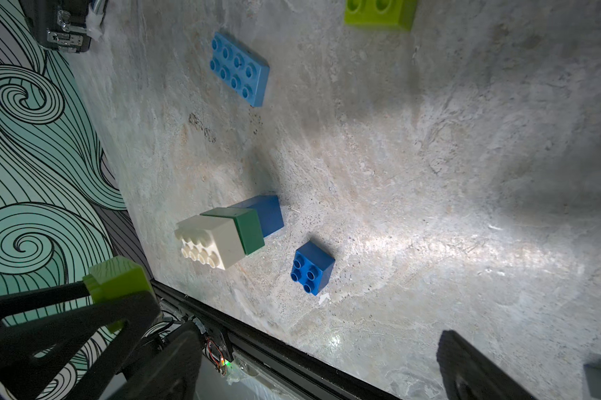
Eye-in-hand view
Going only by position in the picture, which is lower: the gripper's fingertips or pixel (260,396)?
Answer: pixel (260,396)
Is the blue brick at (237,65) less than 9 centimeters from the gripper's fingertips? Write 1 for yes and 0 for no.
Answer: 0
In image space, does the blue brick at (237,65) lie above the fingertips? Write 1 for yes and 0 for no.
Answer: 1
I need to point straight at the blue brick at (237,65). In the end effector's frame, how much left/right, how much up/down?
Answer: left by 6.8 centimeters, up by 9.9 centimeters
